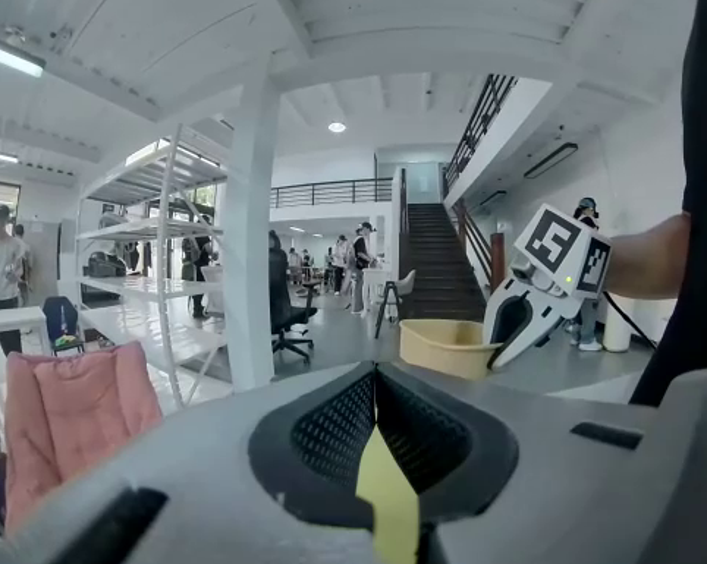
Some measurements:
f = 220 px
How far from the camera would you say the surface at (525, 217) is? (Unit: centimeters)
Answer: 358.7 cm.
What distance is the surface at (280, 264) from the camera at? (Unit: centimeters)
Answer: 168.4 cm.
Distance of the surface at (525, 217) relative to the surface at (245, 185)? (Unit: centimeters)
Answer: 480.5 cm.
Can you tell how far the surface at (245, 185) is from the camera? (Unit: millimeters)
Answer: 1317 mm.
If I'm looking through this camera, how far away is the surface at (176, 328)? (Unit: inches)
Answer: 68.3 in.
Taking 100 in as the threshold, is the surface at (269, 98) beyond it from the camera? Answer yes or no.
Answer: No.
